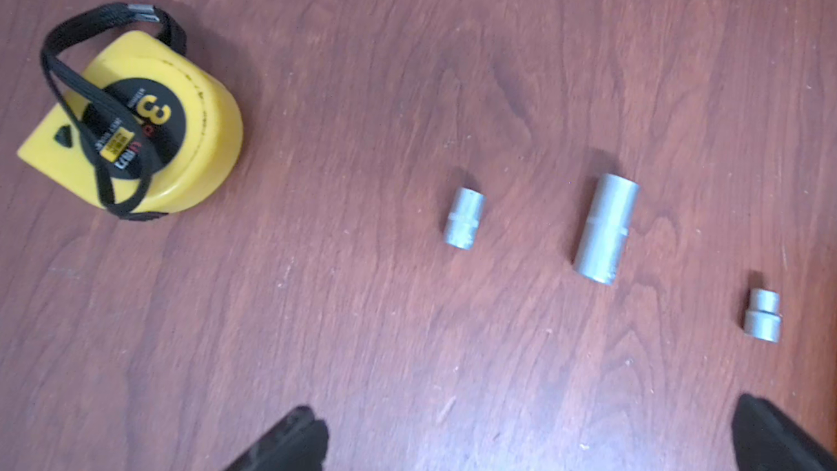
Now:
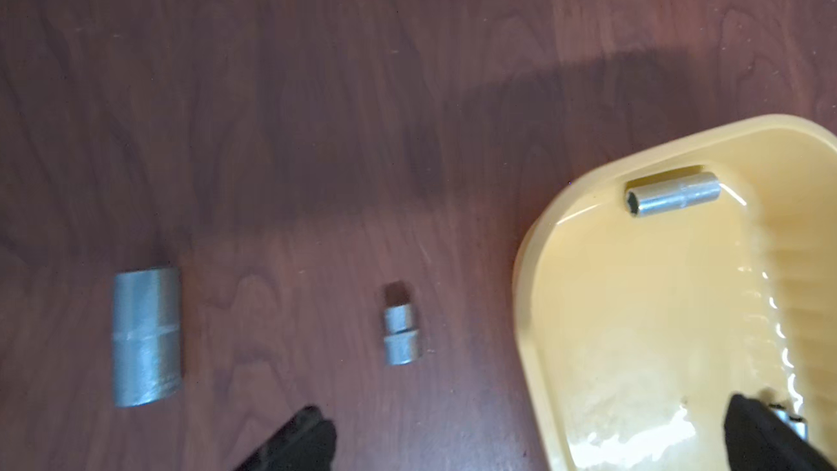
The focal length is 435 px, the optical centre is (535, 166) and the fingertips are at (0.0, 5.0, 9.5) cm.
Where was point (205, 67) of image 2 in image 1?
[682, 43]
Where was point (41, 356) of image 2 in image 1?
[518, 211]
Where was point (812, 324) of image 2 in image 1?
out of view
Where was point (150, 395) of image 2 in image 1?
[602, 277]
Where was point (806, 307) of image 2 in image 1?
out of view
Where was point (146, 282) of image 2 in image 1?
[622, 188]
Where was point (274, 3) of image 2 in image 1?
[740, 15]
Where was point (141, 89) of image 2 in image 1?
[638, 42]
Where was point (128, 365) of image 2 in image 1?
[596, 246]
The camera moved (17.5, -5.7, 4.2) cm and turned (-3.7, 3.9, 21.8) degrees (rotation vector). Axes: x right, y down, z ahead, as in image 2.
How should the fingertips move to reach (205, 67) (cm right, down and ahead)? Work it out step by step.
Same point in image 1: (682, 43)
Lens distortion: small
Corrected for the turn = (682, 43) rotated by (3.7, -3.9, -21.8) degrees = (592, -26)
Shift in x = 592 - 205 = 387 px
Pixels from centre = 592 - 535 = 57 px
Depth = (focal length * move right - pixels from centre * move ahead) / shift = (435 * 17.5 - 57 * 4.2) / 387 = (7612.5 - 239.4) / 387 = 7373.1 / 387 = 19.1 cm
Right of the camera ~ -14.5 cm
Down from the camera ~ -4.1 cm
From the fingertips = (right, down, depth) - fingertips = (-14.5, -4.1, 19.1) - (0.0, 5.0, 9.5) = (-14.5, -9.1, 9.6) cm
Would the fingertips close on that exact spot? no
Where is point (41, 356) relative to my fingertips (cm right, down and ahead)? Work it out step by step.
Same point in image 1: (518, 211)
Lens distortion: small
Corrected for the turn = (518, 211) rotated by (3.7, -3.9, -21.8) degrees = (502, 192)
Shift in x = 502 - 41 = 461 px
Pixels from centre = 502 - 535 = -33 px
Depth = (focal length * move right - pixels from centre * move ahead) / shift = (435 * 17.5 - (-33) * 4.2) / 461 = (7612.5 - (-138.6)) / 461 = 7751.1 / 461 = 16.8 cm
Right of the camera ~ -19.2 cm
Down from the camera ~ 6.9 cm
From the fingertips = (right, down, depth) - fingertips = (-19.2, 6.9, 16.8) - (0.0, 5.0, 9.5) = (-19.2, 1.9, 7.3) cm
Would the fingertips close on that exact spot? no
